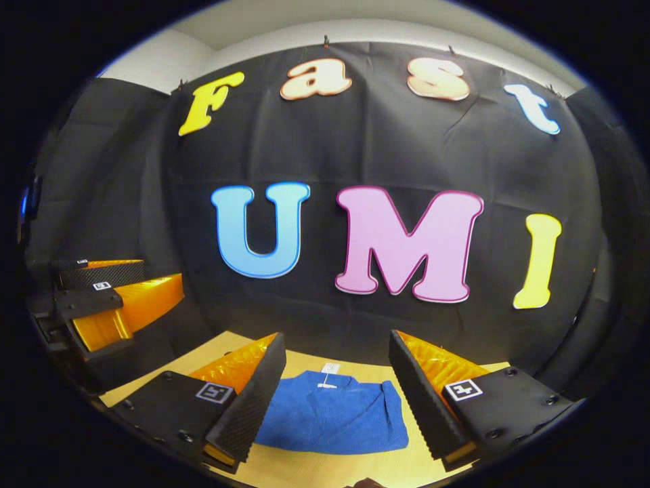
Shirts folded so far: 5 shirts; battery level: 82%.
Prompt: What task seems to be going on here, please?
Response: It looks like a task of handling or folding an item on the work surface, perhaps a garment.

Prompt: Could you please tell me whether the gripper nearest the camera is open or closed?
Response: The gripper is open, with its two fingers spread apart.

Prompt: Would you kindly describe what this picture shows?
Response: A fisheye view shows an open gripper with orange-lined fingers over a blue folded garment on a wooden table, with another similar gripper at the left and colourful letters reading "Fast UMI" on a black cloth backdrop.

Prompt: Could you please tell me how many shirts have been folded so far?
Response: 5 shirts

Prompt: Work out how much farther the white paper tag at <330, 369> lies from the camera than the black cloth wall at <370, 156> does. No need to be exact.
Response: 4 inches

